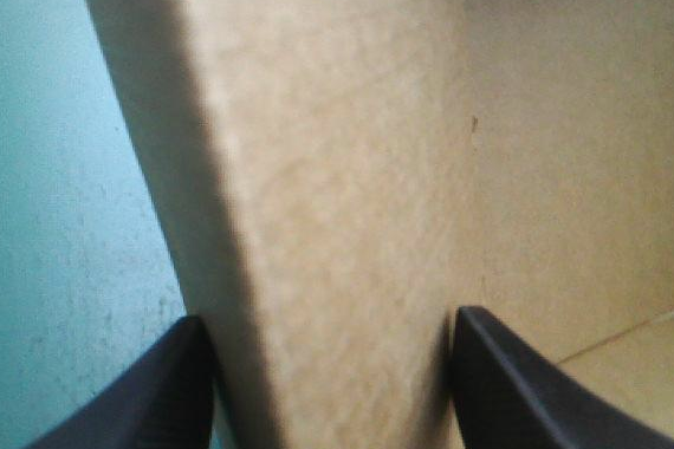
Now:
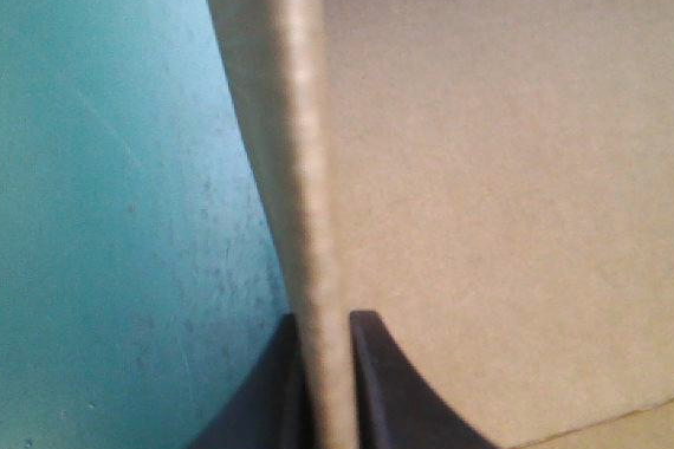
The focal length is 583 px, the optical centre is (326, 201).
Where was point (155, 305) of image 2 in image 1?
[53, 424]
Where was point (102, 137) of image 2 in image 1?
[17, 276]
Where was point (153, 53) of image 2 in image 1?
[70, 208]
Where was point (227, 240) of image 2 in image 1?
[123, 365]
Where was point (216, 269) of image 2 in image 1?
hidden
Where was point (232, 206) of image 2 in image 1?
[129, 335]
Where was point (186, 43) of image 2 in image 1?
[99, 200]
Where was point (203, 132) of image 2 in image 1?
[109, 273]
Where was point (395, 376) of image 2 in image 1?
on the gripper
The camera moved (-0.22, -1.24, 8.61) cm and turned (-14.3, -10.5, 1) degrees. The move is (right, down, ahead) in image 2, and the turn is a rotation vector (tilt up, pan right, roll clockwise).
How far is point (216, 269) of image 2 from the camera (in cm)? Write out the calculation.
In image 1: hidden, so can't triangulate
Depth by eye ≈ 29.7 cm
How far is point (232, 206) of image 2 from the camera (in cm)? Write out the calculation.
In image 1: (129, 335)
Lens distortion: small
Without the rotation = (129, 335) rotated by (14.3, 10.5, -1) degrees = (247, 187)
Parallax in y = 187 - 206 = -19 px
Pixels from centre = 187 - 201 = -14 px
Depth = (focal length × move down - pixels from centre × move ahead) / parallax = (583 × (-1.24) - (-14) × 8.61) / (-19) = (-722.92 - (-120.54)) / (-19) = -602.38 / (-19) = 31.7 cm
